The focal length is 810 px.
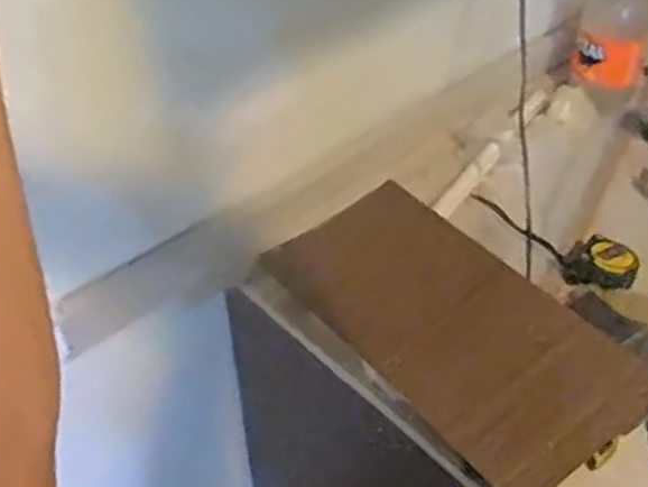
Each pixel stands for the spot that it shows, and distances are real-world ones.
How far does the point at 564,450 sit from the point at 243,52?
1.846 feet

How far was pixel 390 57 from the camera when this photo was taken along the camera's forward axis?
1.01 meters

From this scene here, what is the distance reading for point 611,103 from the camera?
3.733 ft

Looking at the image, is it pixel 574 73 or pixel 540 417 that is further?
pixel 574 73

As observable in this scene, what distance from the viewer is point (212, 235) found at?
3.297 feet

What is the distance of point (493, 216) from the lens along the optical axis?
1009 millimetres

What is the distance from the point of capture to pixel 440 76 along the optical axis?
3.411 ft

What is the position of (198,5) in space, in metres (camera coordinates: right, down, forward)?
(-0.139, -0.264, 0.912)

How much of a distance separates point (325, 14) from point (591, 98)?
0.41 meters

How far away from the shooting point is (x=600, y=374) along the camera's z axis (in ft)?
2.70

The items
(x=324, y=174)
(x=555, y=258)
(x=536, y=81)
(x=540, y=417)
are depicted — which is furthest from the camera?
(x=536, y=81)

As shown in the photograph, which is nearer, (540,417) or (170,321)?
(540,417)

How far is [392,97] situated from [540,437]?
47.1 centimetres

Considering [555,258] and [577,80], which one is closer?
[555,258]

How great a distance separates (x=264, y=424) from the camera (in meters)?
1.12

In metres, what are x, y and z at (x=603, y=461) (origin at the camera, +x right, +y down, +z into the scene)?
(0.266, 0.207, 0.765)

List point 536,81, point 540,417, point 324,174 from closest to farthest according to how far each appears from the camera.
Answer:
1. point 540,417
2. point 324,174
3. point 536,81

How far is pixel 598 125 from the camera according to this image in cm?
112.1

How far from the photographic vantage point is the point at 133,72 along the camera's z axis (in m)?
0.92

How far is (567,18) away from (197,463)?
91.6 centimetres

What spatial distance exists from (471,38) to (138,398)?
2.499 feet

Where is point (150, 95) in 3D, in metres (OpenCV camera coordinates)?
(-0.196, -0.167, 0.932)

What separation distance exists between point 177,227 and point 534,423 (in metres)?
0.47
